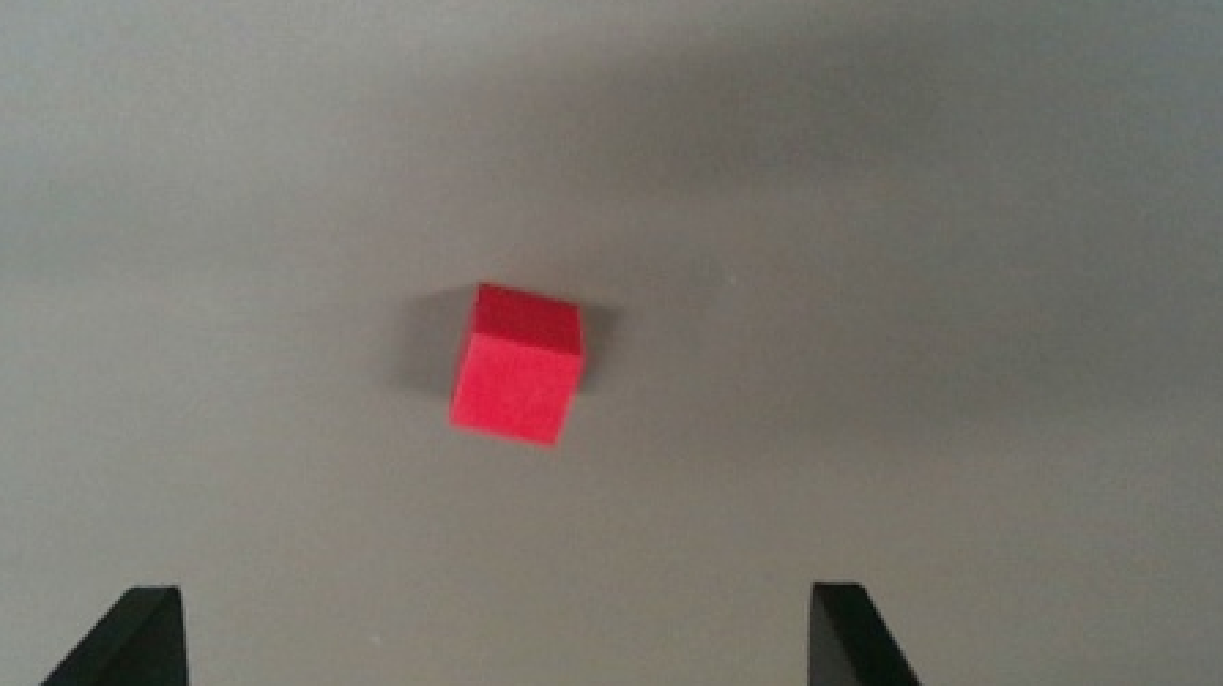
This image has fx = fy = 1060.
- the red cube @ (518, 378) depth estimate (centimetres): 33
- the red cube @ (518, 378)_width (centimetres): 4
